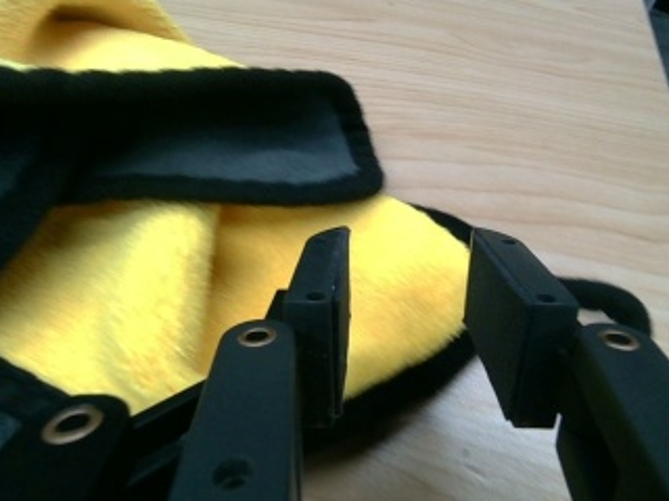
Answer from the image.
(1) how far the spot at column 260, row 174 from the hem located at column 452, row 360
(in meters) Reply in plain English.
Solution: A straight line from the spot at column 260, row 174 to the hem located at column 452, row 360 would be 0.09m long.
(2) how much further back is the spot at column 260, row 174 compared to the hem located at column 452, row 360
(in meters) Reply in plain English.
Solution: With the hem located at column 452, row 360 set to zero depth, the spot at column 260, row 174 sits at 0.03m.
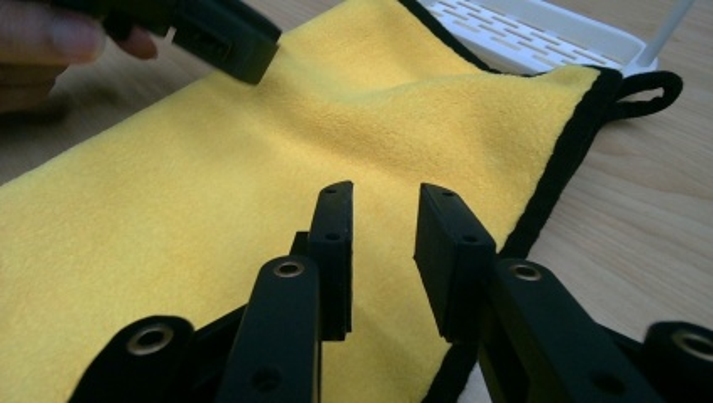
(3) how far the spot at column 194, row 296 from the cloth located at column 253, row 168
(in meters) Reply in plain English.
Solution: A straight line from the spot at column 194, row 296 to the cloth located at column 253, row 168 would be 0.07m long.
(4) how much further back is the spot at column 288, row 83 compared to the spot at column 93, row 319
(in meters) Reply in plain English.
Solution: With the spot at column 93, row 319 set to zero depth, the spot at column 288, row 83 sits at 0.07m.
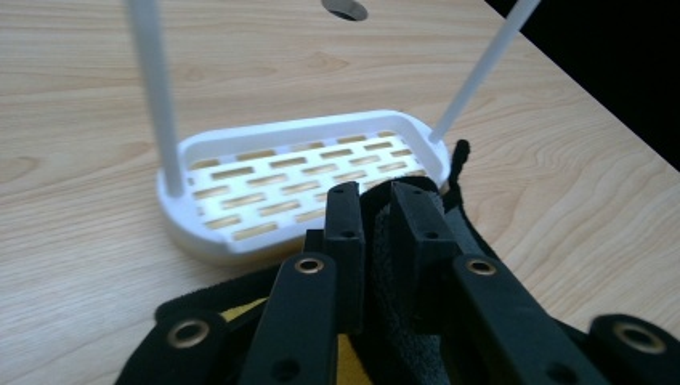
(5) how far the spot at column 302, row 235 from the spot at column 590, row 226
(in meters) Reply in plain English.
Solution: A straight line from the spot at column 302, row 235 to the spot at column 590, row 226 would be 0.23m long.
